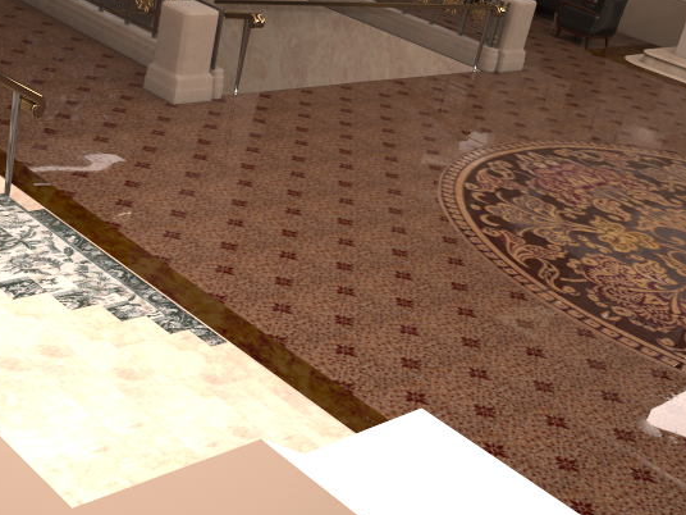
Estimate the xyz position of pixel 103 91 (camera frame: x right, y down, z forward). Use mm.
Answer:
(-2111, -1460, 9826)

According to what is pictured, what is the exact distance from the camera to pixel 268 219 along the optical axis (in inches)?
315

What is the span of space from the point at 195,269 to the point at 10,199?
121 centimetres

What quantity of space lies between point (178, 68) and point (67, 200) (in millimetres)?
2642

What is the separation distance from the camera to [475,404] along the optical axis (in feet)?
20.6

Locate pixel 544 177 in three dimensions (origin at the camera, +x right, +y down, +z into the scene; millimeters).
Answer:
(1760, -699, 10209)

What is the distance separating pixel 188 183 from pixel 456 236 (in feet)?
6.61

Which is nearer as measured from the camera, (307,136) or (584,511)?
(584,511)

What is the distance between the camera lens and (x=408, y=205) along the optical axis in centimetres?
884

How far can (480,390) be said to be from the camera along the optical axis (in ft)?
21.1

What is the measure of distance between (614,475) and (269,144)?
4.58 meters

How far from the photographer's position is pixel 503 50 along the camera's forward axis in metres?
13.4

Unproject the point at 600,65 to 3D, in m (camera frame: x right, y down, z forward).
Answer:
(3.23, -2.41, 14.80)

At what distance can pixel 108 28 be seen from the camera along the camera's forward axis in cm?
1110

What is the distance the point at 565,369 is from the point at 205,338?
2.27 m

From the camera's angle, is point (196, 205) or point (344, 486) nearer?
point (344, 486)

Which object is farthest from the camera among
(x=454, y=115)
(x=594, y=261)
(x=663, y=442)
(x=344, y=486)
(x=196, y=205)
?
(x=454, y=115)

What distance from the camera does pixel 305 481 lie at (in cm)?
361

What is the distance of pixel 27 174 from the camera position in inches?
308

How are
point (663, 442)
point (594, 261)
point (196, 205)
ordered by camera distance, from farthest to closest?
point (594, 261) → point (196, 205) → point (663, 442)

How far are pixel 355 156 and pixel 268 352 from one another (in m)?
3.66

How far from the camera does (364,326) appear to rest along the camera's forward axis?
22.4 ft

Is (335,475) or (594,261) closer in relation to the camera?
(335,475)
